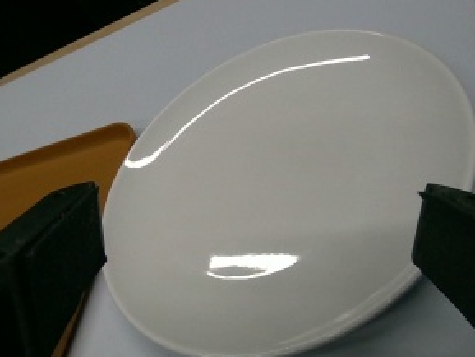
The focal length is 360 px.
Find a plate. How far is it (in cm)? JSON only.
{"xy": [278, 168], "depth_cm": 19.7}
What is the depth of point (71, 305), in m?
0.08
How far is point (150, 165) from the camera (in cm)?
24.3
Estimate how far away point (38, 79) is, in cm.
53.0
